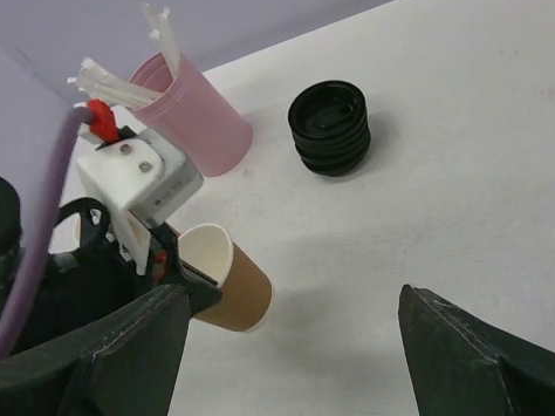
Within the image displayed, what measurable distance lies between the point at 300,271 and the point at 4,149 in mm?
686

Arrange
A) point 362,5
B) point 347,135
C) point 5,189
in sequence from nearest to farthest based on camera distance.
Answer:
point 5,189, point 347,135, point 362,5

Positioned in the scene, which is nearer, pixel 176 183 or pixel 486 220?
pixel 176 183

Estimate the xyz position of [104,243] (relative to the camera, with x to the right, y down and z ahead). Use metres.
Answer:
(-0.101, 0.021, 0.273)

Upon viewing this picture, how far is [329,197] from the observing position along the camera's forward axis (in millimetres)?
550

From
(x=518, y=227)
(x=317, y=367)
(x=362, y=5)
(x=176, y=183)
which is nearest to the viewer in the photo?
(x=176, y=183)

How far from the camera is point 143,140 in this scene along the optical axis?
0.807 ft

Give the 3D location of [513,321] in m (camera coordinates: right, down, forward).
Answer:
(0.199, 0.096, 0.377)

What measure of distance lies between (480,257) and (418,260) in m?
0.058

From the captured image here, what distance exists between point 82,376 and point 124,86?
0.571 m

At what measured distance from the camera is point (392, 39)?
625 millimetres

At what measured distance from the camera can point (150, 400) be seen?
114 millimetres

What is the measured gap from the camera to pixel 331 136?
50.0cm

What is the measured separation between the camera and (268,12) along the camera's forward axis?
75.0 centimetres

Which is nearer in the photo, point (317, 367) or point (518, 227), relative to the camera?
point (518, 227)

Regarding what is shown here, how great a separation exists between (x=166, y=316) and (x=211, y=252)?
0.980 feet

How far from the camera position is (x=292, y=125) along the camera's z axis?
20.62 inches

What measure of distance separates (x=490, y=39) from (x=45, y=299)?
537 mm

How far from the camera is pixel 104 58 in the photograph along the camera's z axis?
896 millimetres

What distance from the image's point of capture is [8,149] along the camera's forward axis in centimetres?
90.0

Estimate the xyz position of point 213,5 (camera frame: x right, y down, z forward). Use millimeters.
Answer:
(-103, -329, 756)

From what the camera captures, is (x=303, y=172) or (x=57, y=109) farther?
(x=57, y=109)

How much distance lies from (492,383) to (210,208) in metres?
0.596
